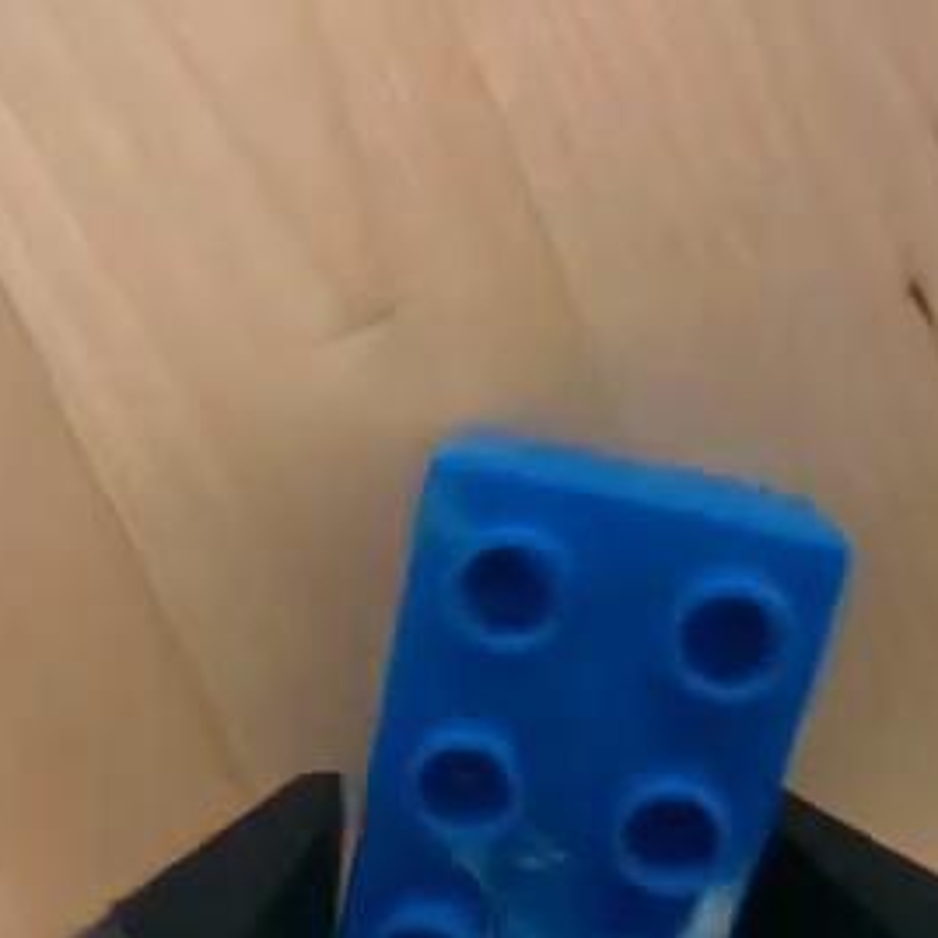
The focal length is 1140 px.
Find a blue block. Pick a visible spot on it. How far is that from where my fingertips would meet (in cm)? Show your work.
Where the fingertips would meet: at (539, 827), depth ≈ 11.0 cm
Blue block: at (621, 582), depth ≈ 8.4 cm
Forward = object depth - fingertip depth = 8.4 - 11.0 = -2.6 cm
Right of the fingertips ≈ 0.4 cm
Down from the fingertips ≈ -2.3 cm
Total distance = √(forward² + right² + down²) = √((-2.6)² + 0.4² + (-2.3)²) = 3.5 cm
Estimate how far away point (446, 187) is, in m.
0.112
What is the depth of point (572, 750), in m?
0.087
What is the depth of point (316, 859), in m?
0.090
